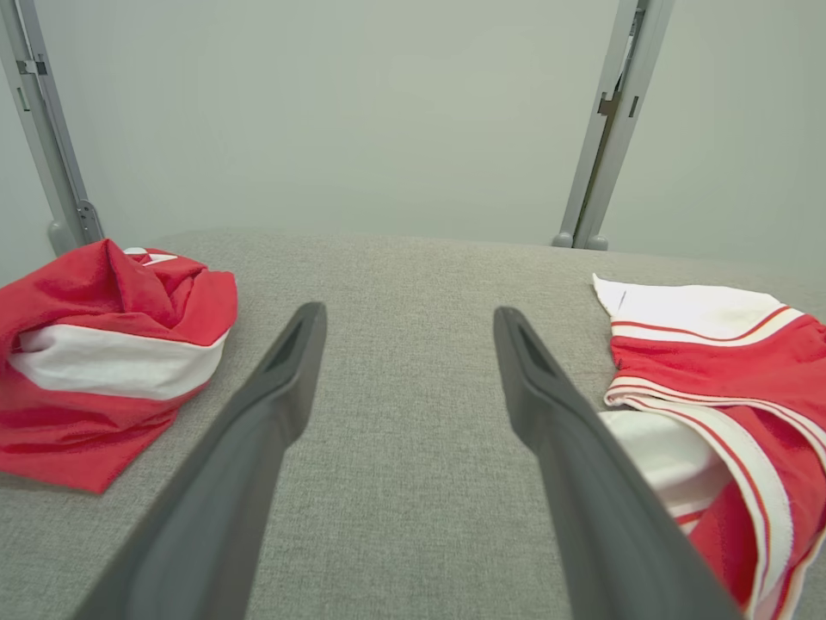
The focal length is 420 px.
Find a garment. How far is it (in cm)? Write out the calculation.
Location: (81, 351)
Opposite edges: (50, 482), (112, 243)
Size in pixels = sqrt((112 - 50)^2 + (482 - 243)^2) = 247 px
Physical size: about 12.2 cm
Distance = focal length * physical size / size in pixels = 420 * 12.2 / 247 = 20.7 cm
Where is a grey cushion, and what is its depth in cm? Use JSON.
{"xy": [409, 532], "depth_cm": 19.2}
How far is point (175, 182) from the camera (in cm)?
82.0
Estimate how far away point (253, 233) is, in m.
0.468
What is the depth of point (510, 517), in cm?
20.0
